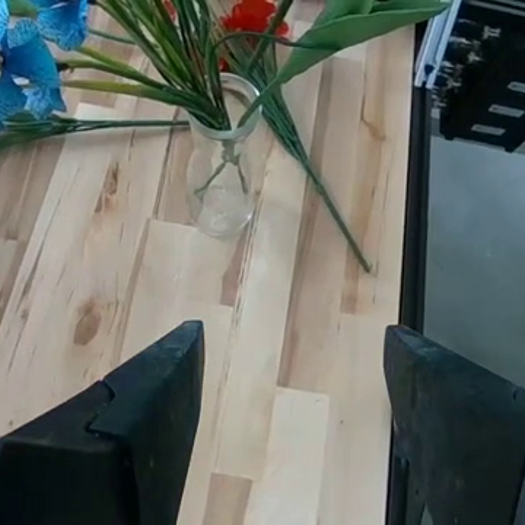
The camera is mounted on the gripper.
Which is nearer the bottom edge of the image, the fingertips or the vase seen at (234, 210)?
The fingertips.
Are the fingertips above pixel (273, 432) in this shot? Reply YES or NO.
YES.
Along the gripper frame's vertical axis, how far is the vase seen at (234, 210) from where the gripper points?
Down: 3.9 cm.
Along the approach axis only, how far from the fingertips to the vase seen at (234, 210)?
Approximately 30.4 cm.
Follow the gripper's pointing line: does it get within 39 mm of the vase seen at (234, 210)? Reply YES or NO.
NO.
